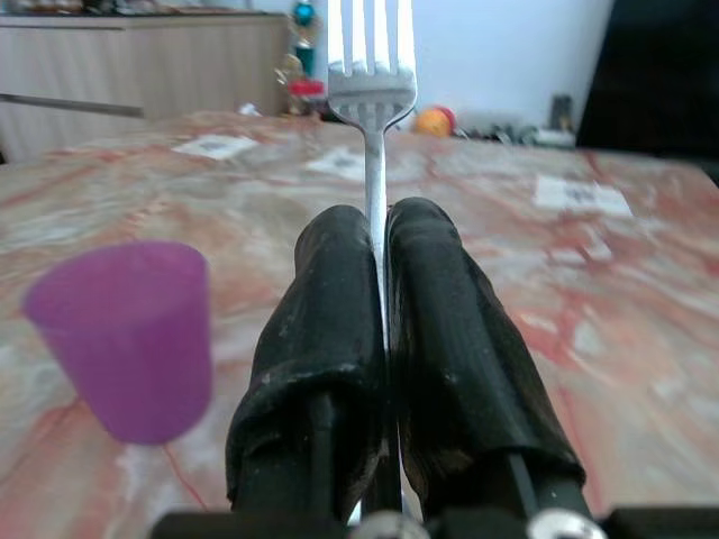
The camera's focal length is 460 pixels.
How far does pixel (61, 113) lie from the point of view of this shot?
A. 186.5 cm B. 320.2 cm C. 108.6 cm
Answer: C
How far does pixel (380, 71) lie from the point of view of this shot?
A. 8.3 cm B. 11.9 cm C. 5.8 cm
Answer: B
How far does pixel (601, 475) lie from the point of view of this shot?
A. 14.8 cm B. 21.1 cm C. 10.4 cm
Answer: B
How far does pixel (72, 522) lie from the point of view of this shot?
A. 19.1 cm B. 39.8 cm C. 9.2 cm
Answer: A
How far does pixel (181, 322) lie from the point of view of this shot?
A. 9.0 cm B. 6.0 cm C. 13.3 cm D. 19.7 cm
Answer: D
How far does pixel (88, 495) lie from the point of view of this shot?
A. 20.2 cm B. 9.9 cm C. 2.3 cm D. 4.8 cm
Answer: A
